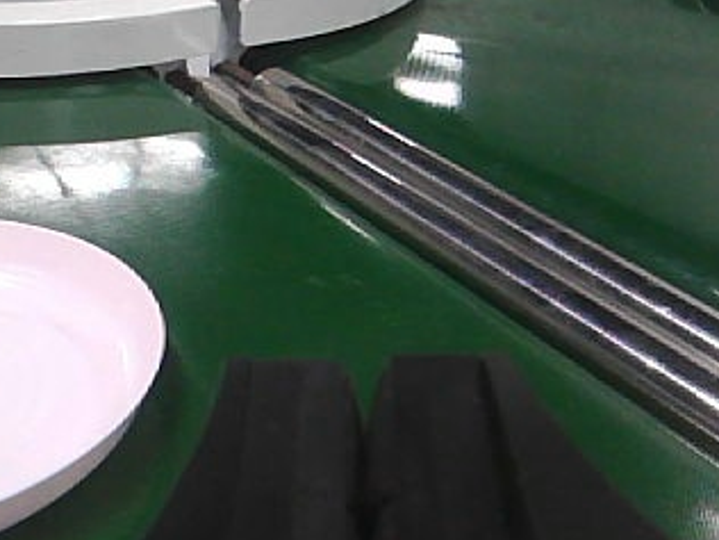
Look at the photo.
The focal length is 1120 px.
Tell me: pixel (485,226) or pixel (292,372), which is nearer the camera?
pixel (292,372)

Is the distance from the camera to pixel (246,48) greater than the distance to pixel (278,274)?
yes

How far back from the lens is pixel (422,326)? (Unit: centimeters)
44.8

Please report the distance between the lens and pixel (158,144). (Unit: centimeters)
58.1

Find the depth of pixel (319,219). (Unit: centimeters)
52.2

